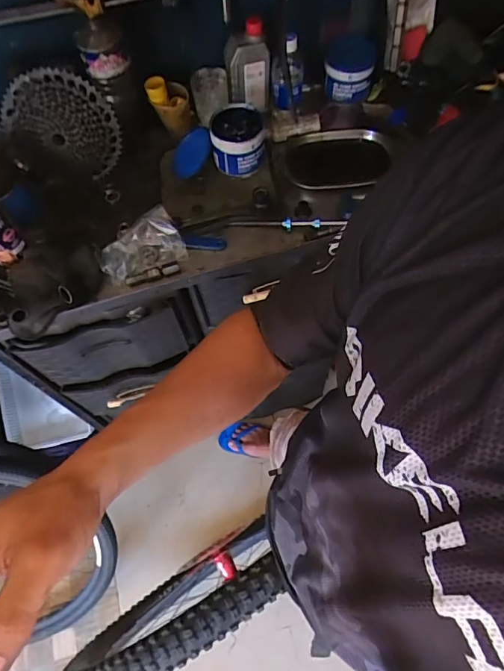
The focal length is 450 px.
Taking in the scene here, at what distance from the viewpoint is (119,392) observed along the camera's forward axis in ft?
3.382

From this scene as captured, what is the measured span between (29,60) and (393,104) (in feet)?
2.320

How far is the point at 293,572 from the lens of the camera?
1.753 ft

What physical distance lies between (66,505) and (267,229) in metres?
0.630

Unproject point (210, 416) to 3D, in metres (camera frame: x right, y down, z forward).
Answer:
(-0.036, 0.072, 0.398)

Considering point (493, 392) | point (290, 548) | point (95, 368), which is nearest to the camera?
point (493, 392)

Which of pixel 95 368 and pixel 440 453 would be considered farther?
pixel 95 368

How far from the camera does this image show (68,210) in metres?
0.852

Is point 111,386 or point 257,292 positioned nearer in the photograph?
point 257,292

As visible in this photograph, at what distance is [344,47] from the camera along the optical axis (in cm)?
92.4

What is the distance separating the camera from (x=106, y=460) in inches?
12.40

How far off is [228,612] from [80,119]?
0.860 meters

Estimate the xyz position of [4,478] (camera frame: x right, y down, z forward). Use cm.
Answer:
(-57.3, 33.2, 104.1)

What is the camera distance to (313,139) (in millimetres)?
905

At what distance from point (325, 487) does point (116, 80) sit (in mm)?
768

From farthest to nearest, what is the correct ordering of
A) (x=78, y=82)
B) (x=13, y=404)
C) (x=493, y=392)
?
1. (x=13, y=404)
2. (x=78, y=82)
3. (x=493, y=392)

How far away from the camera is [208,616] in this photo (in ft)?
2.165

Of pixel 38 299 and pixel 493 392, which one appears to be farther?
pixel 38 299

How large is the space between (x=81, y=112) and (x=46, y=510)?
76.5 centimetres

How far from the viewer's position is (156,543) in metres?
1.365

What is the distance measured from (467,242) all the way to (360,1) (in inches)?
33.73

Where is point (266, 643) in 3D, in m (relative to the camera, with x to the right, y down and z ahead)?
(0.039, 0.849, 1.239)

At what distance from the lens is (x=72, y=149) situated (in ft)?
2.691
